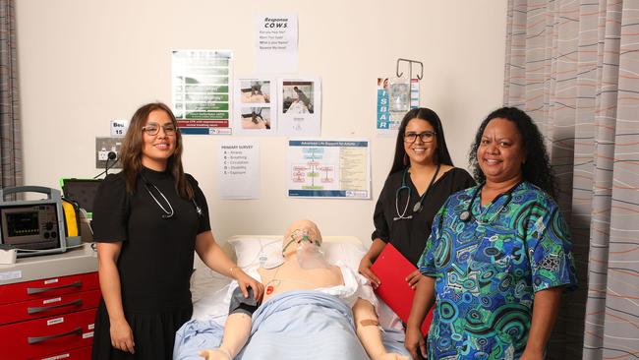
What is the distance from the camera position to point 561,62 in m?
1.74

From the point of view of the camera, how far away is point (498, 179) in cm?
145

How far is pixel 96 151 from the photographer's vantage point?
8.36 feet

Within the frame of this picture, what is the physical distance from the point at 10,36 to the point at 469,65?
2547 mm

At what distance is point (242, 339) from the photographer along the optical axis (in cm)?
158

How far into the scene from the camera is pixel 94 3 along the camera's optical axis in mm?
2502

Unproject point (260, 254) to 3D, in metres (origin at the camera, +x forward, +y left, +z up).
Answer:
(2.17, 0.29, -0.36)

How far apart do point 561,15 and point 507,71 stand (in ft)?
1.79

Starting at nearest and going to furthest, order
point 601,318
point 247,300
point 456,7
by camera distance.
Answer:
1. point 601,318
2. point 247,300
3. point 456,7

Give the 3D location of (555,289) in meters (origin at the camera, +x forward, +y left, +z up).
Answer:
(1.28, -0.68, -0.31)

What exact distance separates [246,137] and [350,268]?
98cm

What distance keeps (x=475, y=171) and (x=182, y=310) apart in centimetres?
126

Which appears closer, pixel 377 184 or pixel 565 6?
pixel 565 6

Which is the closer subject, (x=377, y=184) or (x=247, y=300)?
(x=247, y=300)

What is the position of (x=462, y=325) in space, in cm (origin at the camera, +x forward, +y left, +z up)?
(137, -44, -45)

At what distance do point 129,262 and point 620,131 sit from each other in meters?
1.67

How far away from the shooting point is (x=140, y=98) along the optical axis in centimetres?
253

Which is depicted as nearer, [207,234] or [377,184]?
[207,234]

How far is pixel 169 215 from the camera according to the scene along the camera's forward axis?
168cm

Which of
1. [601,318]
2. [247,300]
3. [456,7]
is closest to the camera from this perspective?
[601,318]

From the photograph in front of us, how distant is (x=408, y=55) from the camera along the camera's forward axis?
246cm

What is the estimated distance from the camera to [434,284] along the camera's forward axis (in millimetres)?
1601

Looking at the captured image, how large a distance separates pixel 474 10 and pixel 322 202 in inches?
52.8
